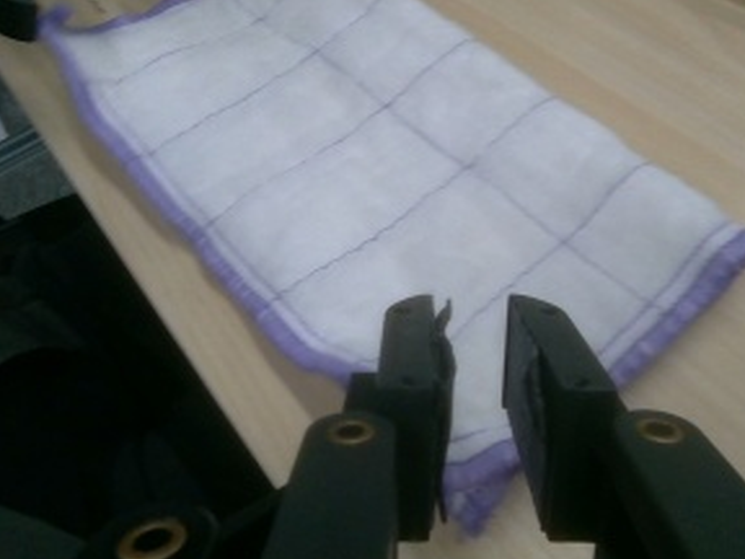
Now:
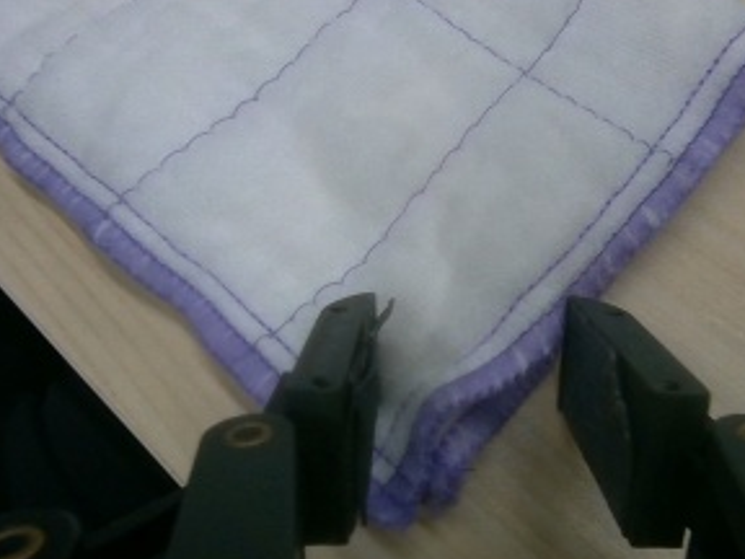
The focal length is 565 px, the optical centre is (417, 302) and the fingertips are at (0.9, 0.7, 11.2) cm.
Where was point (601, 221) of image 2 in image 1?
[610, 348]
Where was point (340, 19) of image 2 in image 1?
[437, 192]
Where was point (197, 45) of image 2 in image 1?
[341, 200]
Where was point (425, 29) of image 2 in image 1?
[496, 205]
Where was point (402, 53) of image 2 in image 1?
[478, 219]
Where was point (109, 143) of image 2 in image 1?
[276, 258]
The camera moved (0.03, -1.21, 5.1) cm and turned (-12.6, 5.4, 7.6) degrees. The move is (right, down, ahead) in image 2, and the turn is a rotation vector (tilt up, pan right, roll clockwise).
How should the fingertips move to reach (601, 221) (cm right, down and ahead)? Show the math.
Same point in image 1: (610, 348)
Lens distortion: small
Corrected for the turn = (610, 348) rotated by (12.6, -5.4, -7.6) degrees = (550, 202)
Parallax in x = 550 - 601 = -51 px
Pixels from centre = 550 - 417 = 133 px
Depth = (focal length * move right - pixels from centre * move ahead) / parallax = (565 * 0.03 - 133 * 5.1) / (-51) = (16.95 - 678.3) / (-51) = -661.35 / (-51) = 13.0 cm
Right of the camera = (x - centre x) * depth / focal length = (601 - 417) * 13.0 / 565 = 4.2 cm
Down from the camera = (y - centre y) * depth / focal length = (221 - 302) * 13.0 / 565 = -1.9 cm
From the fingertips = (right, down, depth) - fingertips = (4.2, -1.9, 13.0) - (0.9, 0.7, 11.2) = (3.3, -2.6, 1.8) cm
Between the fingers? no
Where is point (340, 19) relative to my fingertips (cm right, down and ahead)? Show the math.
Same point in image 1: (437, 192)
Lens distortion: small
Corrected for the turn = (437, 192) rotated by (12.6, -5.4, -7.6) degrees = (359, 57)
Parallax in y = 57 - 19 = 38 px
Pixels from centre = 57 - 302 = -245 px
Depth = (focal length * move down - pixels from centre * move ahead) / parallax = (565 * (-1.21) - (-245) * 5.1) / 38 = (-683.65 - (-1249.5)) / 38 = 565.85 / 38 = 14.9 cm
Right of the camera = (x - centre x) * depth / focal length = (340 - 417) * 14.9 / 565 = -2.0 cm
Down from the camera = (y - centre y) * depth / focal length = (19 - 302) * 14.9 / 565 = -7.5 cm
From the fingertips = (right, down, depth) - fingertips = (-2.0, -7.5, 14.9) - (0.9, 0.7, 11.2) = (-2.9, -8.2, 3.7) cm
Between the fingers? no
